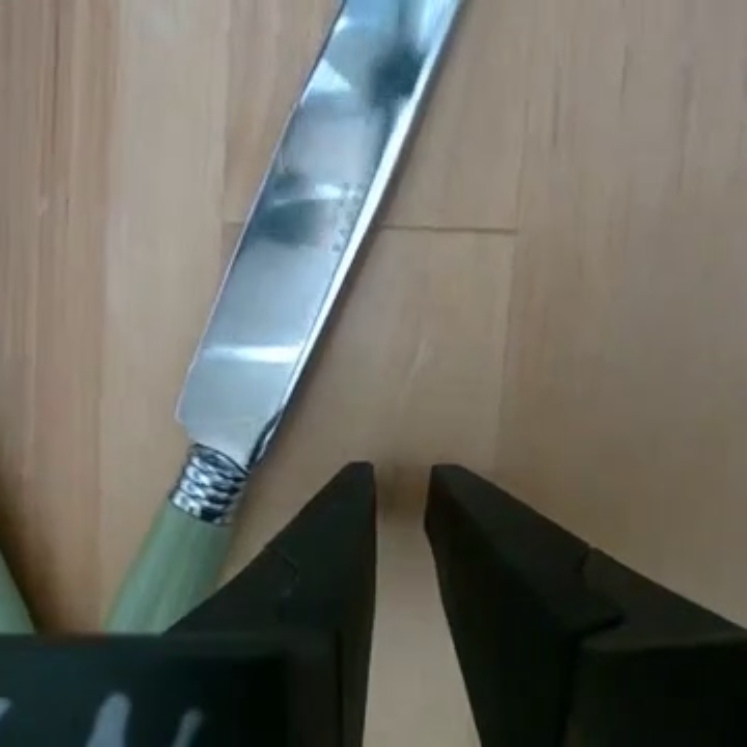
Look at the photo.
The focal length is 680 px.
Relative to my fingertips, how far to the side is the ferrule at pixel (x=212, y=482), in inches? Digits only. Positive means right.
-1.1

